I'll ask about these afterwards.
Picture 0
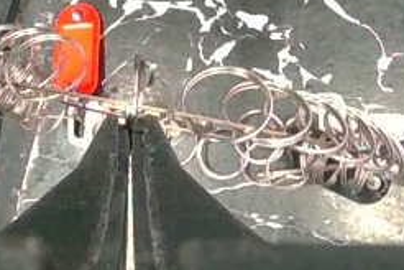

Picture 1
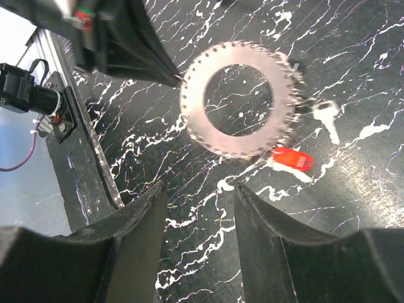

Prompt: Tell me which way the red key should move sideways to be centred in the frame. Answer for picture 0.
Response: Right

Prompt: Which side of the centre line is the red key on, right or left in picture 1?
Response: Right

